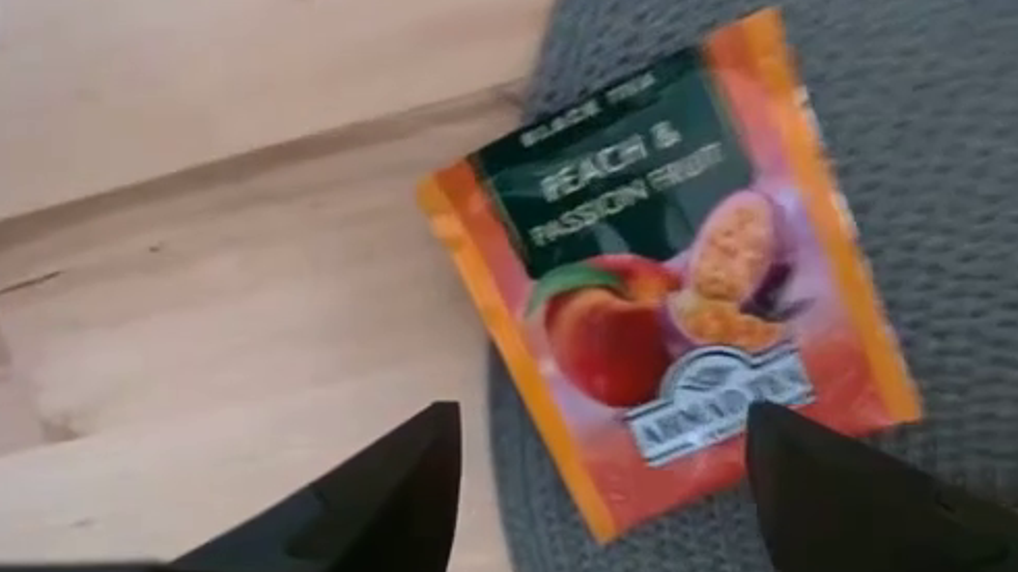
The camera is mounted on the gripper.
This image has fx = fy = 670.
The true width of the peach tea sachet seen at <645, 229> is 6 cm.
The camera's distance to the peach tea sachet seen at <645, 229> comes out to 12 cm.
